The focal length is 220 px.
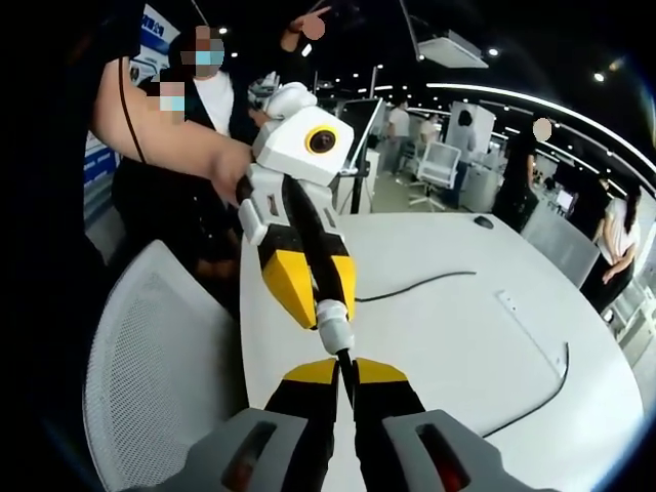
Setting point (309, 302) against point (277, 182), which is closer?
point (309, 302)

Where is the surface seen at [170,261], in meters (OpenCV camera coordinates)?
(-0.269, 0.011, 0.273)

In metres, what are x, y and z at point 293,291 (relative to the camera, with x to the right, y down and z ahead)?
(-0.025, 0.021, 0.121)

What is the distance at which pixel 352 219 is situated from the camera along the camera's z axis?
666mm

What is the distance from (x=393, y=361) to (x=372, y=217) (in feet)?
1.60

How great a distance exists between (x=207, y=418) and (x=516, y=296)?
2.368ft

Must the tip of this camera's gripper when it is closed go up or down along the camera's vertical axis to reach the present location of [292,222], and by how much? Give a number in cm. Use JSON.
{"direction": "up", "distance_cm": 8.4}

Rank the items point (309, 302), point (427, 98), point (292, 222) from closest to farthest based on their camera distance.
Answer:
point (309, 302), point (292, 222), point (427, 98)

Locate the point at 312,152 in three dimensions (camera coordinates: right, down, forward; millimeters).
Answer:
(-20, -81, 156)

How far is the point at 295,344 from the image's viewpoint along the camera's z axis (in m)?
0.31

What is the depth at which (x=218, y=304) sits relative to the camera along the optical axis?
373mm

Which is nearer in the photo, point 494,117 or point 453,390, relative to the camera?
point 453,390

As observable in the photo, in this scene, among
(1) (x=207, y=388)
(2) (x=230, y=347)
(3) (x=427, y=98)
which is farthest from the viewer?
(3) (x=427, y=98)

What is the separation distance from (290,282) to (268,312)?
0.27 m

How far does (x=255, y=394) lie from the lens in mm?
235

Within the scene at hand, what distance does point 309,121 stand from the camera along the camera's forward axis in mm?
138

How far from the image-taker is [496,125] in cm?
326.9

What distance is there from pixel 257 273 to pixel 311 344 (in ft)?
0.65

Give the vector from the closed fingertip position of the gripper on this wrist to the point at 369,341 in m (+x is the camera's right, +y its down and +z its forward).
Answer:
(0.047, 0.078, 0.204)

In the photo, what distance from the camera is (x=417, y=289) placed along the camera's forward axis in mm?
442

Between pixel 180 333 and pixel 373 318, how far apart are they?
12.91 inches

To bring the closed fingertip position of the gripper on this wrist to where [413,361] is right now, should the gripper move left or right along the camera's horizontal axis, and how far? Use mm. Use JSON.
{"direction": "right", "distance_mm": 117}

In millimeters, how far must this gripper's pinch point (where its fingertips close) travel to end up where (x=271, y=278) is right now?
65

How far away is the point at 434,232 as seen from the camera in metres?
0.67

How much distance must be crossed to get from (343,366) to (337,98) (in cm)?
521.9

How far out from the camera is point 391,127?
339.9 centimetres

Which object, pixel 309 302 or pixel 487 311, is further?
pixel 487 311
